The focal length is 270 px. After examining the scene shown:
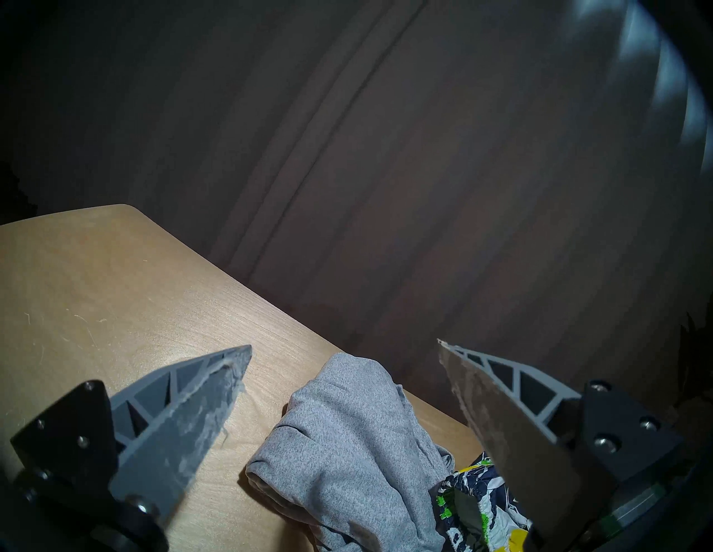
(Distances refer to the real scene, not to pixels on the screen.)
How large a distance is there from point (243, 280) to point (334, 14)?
0.912 meters

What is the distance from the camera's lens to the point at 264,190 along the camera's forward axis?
85.7 cm

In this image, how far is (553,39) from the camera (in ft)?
2.152

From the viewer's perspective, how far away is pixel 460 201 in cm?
82.6

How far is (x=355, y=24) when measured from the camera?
0.699 metres

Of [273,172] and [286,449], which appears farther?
[273,172]

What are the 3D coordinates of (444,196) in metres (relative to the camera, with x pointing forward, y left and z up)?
(0.827, -0.288, 0.244)

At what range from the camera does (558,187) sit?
771 mm

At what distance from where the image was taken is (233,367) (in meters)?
0.093

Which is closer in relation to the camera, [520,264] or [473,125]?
[473,125]

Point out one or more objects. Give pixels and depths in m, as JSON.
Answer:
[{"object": "heather-grey shorts", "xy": [347, 443], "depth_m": 0.219}]

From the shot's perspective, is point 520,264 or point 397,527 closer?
point 397,527

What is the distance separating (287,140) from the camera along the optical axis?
2.653 ft

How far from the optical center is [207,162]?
2.758 ft

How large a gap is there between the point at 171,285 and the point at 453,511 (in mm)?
367

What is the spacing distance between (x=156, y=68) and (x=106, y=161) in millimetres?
394

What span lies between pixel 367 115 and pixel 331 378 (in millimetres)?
772

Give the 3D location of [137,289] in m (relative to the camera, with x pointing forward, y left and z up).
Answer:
(0.261, 0.226, -0.016)
